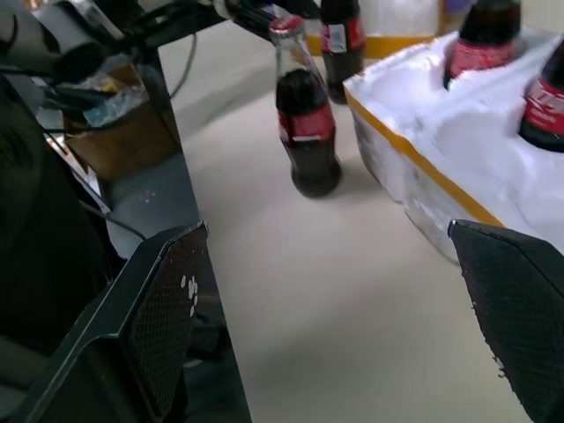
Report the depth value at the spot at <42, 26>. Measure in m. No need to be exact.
0.35 m
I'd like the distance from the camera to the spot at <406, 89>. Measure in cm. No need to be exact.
33 cm
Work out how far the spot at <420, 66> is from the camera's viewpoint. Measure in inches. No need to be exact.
13 in
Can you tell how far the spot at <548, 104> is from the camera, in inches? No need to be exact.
10 in
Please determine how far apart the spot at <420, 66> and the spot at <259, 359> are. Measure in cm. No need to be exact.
30 cm
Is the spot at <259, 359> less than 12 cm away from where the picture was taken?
nope
